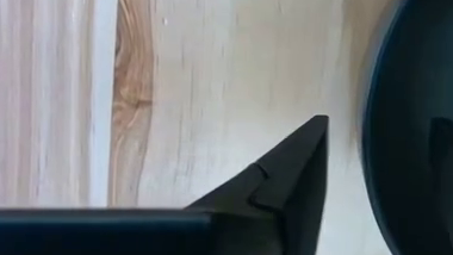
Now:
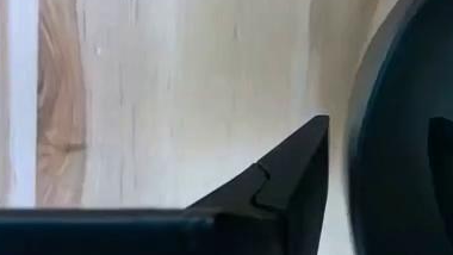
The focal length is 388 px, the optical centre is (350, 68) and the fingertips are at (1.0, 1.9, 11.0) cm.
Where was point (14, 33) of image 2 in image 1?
[99, 3]
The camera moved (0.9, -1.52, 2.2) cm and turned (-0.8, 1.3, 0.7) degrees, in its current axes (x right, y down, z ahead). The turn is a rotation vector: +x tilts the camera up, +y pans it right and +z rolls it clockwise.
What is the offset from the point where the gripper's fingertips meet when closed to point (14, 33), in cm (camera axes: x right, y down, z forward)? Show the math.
In image 1: (99, 3)
Lens distortion: small
With the camera's turn undone = (99, 3) rotated by (0.8, -1.3, -0.7) degrees = (85, 0)
Shift in x = 85 − 14 = 71 px
Pixels from centre = 85 − 350 = -265 px
Depth = (focal length × move right − pixels from centre × move ahead) / shift = (388 × 0.9 − (-265) × 2.2) / 71 = (349.2 − (-583)) / 71 = 932.2 / 71 = 13.1 cm
Right of the camera ≈ -11.5 cm
Down from the camera ≈ -1.2 cm
Offset = (right, down, depth) − fingertips = (-11.5, -1.2, 13.1) − (1.0, 1.9, 11.0) = (-12.5, -3.1, 2.1) cm
Would the fingertips close on that exact spot? no
